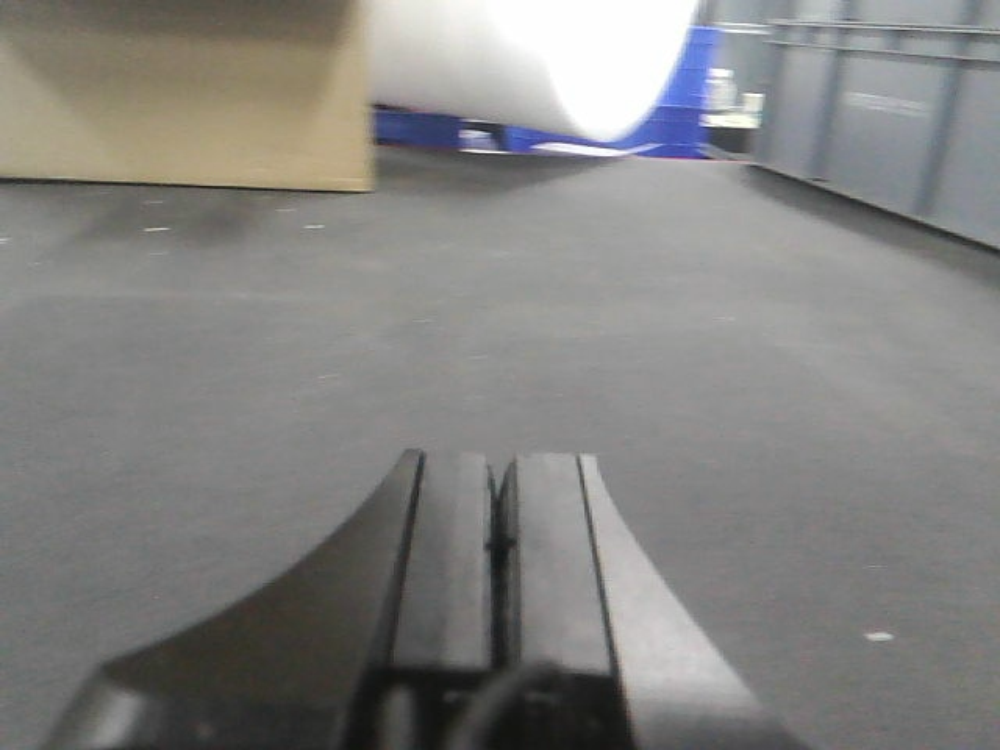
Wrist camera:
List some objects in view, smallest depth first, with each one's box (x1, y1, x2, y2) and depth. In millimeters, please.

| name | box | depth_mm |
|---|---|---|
| cardboard box | [0, 0, 373, 191] | 854 |
| white cylindrical roll | [367, 0, 698, 141] | 1052 |
| blue plastic crate | [375, 109, 462, 148] | 1276 |

